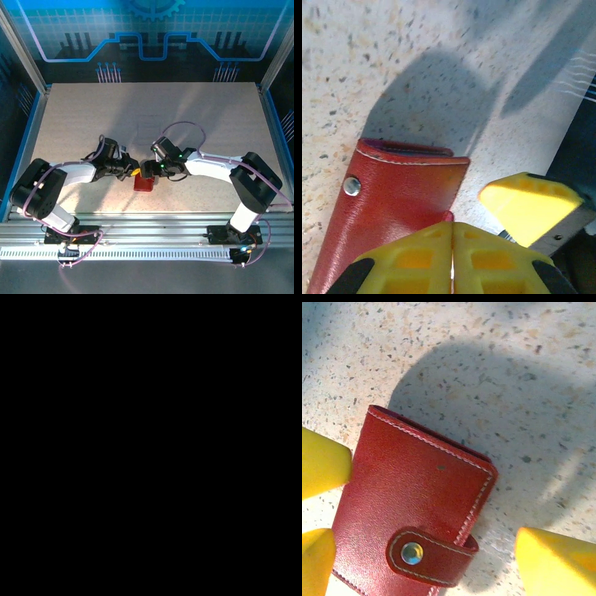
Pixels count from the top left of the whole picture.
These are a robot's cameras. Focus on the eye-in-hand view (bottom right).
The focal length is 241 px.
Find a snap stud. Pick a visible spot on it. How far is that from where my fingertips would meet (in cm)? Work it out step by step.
Where the fingertips would meet: at (424, 540), depth: about 9.3 cm
Snap stud: at (411, 552), depth: about 10.8 cm
Forward = object depth - fingertip depth = 10.8 - 9.3 = 1.5 cm
Right of the fingertips: about -0.6 cm
Down from the fingertips: about 1.1 cm
Straight-line distance = sqrt(forward^2 + right^2 + down^2) = sqrt(1.5^2 + (-0.6)^2 + 1.1^2) = 2.0 cm
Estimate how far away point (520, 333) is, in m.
0.105
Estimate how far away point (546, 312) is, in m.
0.100
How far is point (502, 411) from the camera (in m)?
0.112
